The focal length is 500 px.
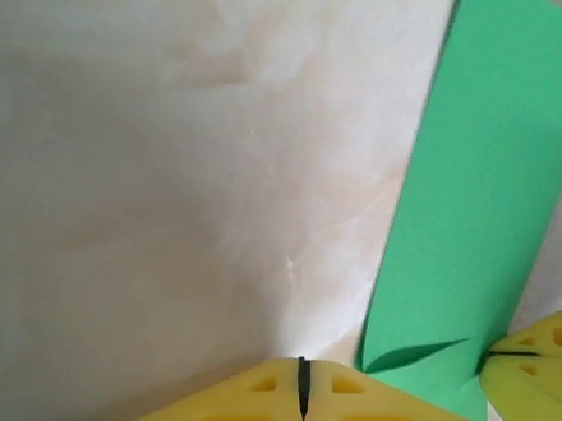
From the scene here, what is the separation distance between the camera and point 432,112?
10.6 centimetres

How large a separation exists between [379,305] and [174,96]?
0.243 feet

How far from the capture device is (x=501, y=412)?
17.1cm

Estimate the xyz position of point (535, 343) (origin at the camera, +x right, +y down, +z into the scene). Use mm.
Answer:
(89, 47, 172)

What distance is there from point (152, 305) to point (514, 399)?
141 millimetres

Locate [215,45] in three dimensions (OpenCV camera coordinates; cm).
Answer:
(-0.9, -2.2, 6.7)

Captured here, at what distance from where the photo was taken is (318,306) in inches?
4.01

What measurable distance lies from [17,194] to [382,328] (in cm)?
9.1

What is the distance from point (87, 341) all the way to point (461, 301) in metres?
0.113

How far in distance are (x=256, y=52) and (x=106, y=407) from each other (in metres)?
0.057

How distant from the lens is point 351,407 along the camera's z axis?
0.238 ft

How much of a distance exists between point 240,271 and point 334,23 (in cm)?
4.3

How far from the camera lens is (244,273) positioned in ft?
0.279

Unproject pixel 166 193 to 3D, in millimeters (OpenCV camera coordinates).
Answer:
(-16, -2, 70)

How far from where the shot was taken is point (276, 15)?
0.072 m

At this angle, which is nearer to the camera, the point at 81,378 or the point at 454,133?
the point at 81,378

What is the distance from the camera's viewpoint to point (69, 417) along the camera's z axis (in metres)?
0.072

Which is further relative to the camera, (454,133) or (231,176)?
(454,133)

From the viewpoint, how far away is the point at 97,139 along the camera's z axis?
0.200 feet

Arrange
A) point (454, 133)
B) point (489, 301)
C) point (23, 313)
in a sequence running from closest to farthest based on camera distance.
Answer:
1. point (23, 313)
2. point (454, 133)
3. point (489, 301)

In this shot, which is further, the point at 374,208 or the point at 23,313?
the point at 374,208

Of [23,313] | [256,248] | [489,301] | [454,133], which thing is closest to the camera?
[23,313]

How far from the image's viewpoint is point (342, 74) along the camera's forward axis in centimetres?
8.5
